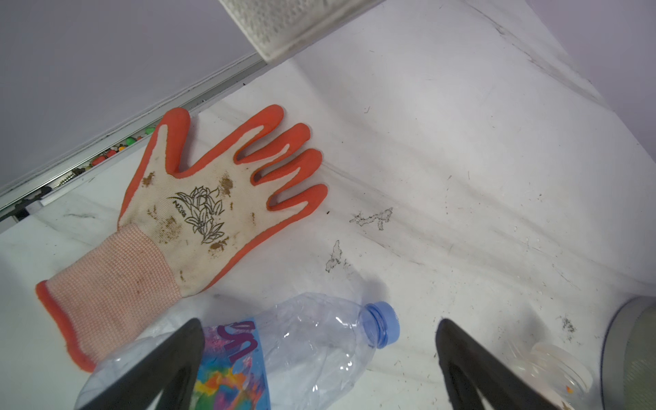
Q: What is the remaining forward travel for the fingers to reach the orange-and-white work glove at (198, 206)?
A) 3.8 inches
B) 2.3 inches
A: A) 3.8 inches
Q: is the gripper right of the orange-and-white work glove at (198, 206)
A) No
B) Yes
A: B) Yes
